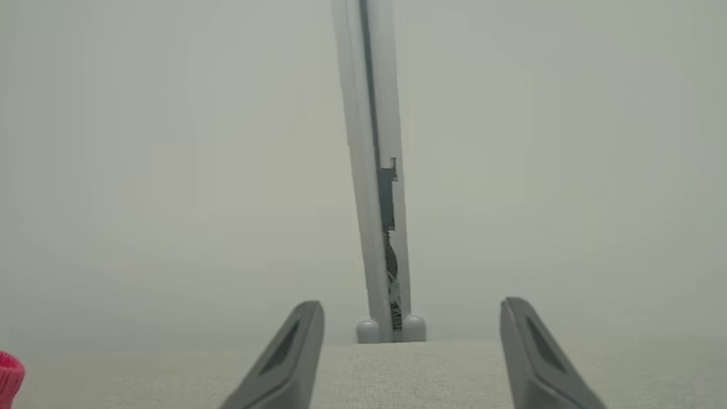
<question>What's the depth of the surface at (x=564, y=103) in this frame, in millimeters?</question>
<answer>602 mm</answer>
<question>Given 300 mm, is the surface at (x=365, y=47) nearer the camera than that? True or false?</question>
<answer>false</answer>
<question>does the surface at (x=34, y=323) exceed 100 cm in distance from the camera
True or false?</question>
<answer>false</answer>
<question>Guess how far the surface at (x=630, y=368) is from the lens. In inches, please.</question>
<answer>13.4 in</answer>
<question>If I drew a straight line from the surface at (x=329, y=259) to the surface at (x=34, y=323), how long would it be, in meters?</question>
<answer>0.526 m</answer>
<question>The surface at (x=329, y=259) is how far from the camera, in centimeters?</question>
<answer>70.1 cm</answer>
